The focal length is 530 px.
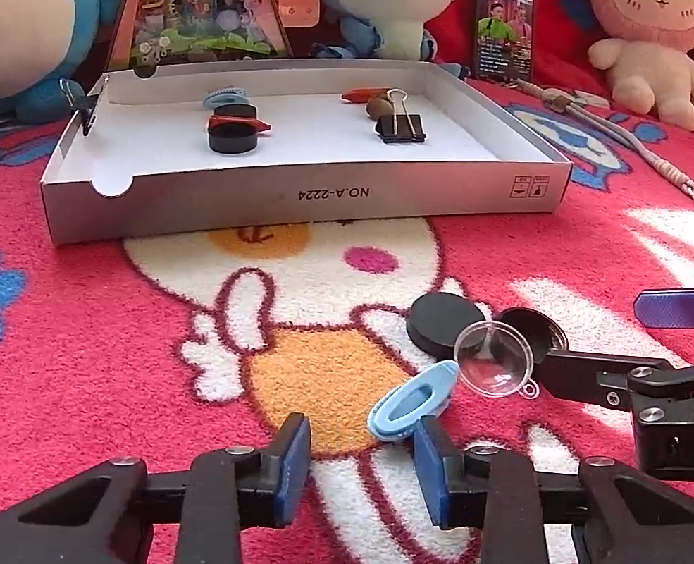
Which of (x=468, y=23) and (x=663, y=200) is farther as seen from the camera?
(x=468, y=23)

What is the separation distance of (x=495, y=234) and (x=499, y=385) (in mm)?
132

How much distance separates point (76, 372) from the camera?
0.180 m

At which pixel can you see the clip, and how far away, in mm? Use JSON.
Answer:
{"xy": [412, 401], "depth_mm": 168}

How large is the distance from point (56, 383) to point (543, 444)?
0.182 m

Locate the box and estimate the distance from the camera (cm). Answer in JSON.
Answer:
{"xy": [297, 201], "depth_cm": 26.2}

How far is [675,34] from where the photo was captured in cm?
51.2

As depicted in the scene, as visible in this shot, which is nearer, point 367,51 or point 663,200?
point 663,200

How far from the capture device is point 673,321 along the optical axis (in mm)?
207

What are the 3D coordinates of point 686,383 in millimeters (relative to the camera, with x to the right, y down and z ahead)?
(95, 28, 123)

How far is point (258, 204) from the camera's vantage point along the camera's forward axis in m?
0.257

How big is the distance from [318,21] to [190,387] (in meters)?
0.404

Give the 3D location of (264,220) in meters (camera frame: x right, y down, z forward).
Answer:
(-0.042, -0.031, 0.263)

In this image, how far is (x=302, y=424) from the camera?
133 millimetres

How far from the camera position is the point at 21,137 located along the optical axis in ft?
1.153

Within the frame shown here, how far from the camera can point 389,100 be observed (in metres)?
0.407

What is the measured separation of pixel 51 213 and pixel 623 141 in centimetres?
47.3

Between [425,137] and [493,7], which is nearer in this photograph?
[425,137]

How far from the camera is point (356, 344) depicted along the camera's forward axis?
20.6 centimetres
